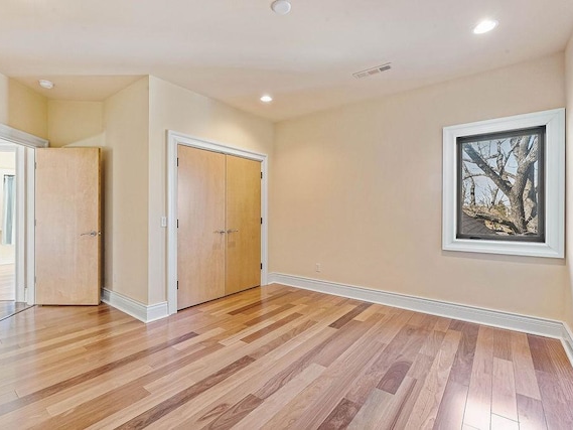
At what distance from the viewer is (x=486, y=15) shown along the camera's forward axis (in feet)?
7.50

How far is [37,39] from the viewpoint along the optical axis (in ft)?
8.35

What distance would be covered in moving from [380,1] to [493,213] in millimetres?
2396

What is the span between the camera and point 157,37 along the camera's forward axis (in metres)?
2.53

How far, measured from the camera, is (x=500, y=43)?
2.66 meters

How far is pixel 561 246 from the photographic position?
9.13ft

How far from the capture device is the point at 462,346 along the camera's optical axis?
8.78 feet

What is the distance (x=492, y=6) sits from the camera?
2184 mm

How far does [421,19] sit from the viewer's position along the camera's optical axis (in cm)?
232

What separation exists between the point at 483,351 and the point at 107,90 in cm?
486

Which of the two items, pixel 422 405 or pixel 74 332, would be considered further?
pixel 74 332

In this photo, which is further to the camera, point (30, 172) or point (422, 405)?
point (30, 172)

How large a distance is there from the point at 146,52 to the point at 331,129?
252 centimetres

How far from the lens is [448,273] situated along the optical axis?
11.2 feet

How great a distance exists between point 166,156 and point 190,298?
175 centimetres

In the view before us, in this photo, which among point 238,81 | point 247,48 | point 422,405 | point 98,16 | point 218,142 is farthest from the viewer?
point 218,142

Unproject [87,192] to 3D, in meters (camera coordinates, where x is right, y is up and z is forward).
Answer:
(-2.54, 0.28, 3.78)

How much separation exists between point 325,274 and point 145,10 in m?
3.65

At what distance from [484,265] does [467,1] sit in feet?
8.08

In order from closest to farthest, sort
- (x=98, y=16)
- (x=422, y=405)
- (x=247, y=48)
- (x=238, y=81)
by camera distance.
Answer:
(x=422, y=405) < (x=98, y=16) < (x=247, y=48) < (x=238, y=81)

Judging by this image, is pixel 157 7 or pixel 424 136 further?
pixel 424 136

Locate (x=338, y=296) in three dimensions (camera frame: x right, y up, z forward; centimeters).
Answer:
(74, -115, 421)

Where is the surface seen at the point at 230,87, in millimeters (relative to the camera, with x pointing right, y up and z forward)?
(-673, 1522, 3553)
